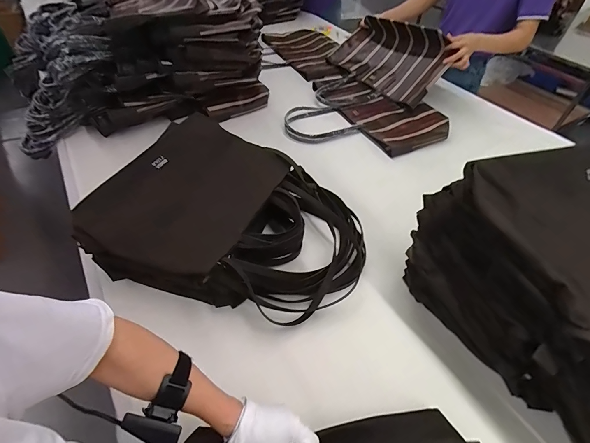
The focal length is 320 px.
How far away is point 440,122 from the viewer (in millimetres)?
1039

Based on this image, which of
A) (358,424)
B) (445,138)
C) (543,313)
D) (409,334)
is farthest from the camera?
(445,138)

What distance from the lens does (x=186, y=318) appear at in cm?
61.0

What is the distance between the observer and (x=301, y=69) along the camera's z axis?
1.314 m

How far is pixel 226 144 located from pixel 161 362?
49.6 cm

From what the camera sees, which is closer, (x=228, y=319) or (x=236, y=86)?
(x=228, y=319)

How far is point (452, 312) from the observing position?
21.22 inches

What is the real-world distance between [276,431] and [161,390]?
15.2cm

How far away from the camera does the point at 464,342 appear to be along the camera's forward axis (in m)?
0.539

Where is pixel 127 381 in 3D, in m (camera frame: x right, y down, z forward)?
(-0.196, 0.188, 0.369)

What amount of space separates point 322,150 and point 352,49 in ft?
1.993

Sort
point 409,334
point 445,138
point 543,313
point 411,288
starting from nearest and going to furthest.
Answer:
1. point 543,313
2. point 411,288
3. point 409,334
4. point 445,138

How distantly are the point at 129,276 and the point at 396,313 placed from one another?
552mm

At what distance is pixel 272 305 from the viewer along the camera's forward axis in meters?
0.588

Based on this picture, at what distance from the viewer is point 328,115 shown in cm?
109.5

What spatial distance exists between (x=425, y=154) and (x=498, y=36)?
0.501 meters

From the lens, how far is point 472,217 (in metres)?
0.474

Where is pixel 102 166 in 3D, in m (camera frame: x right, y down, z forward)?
(-0.616, -0.174, 1.007)

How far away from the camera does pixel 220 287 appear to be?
1.818 feet

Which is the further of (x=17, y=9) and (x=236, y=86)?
(x=17, y=9)

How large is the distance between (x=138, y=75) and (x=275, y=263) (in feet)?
2.081

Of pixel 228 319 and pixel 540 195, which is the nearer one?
pixel 540 195

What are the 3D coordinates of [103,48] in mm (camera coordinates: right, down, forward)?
(-512, -461, 841)
